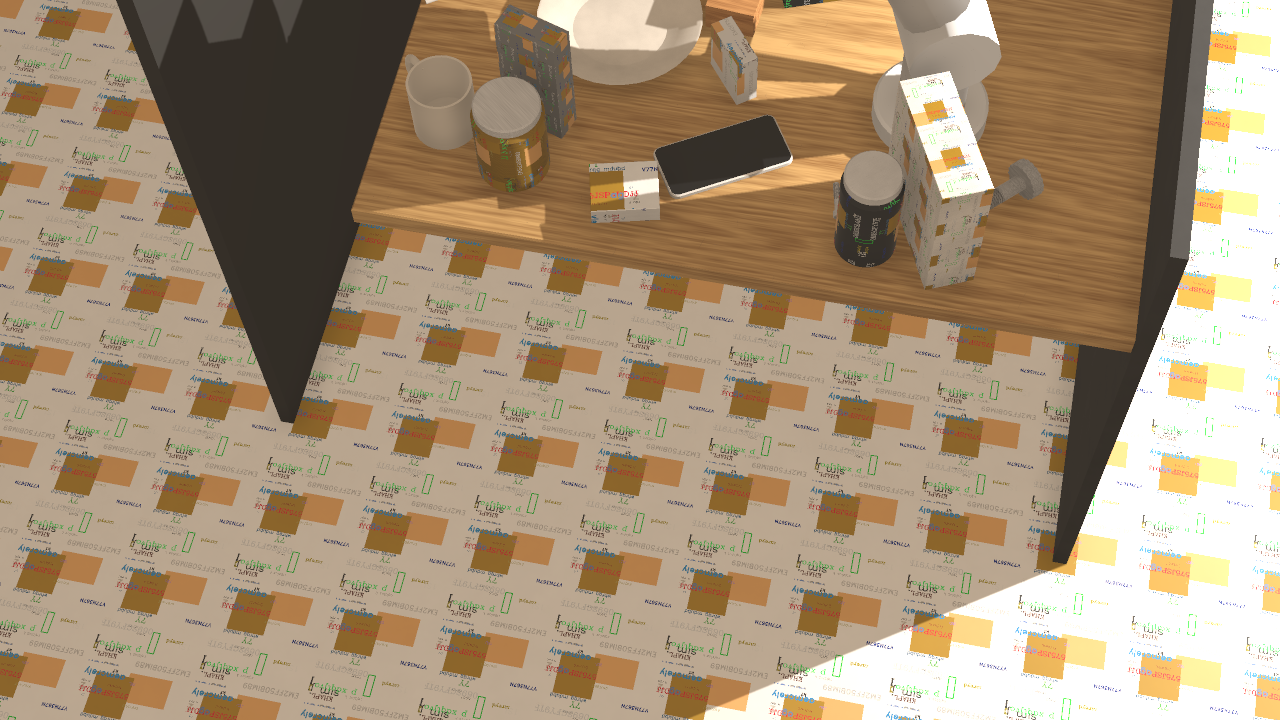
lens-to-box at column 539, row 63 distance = 8 ft
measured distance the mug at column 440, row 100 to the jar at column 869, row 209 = 2 ft
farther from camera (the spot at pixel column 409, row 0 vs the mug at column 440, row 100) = the spot at pixel column 409, row 0
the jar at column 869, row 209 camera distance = 8 ft
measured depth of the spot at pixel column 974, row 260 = 8 ft
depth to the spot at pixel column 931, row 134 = 7 ft
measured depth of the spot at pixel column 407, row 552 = 10 ft
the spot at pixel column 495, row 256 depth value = 10 ft
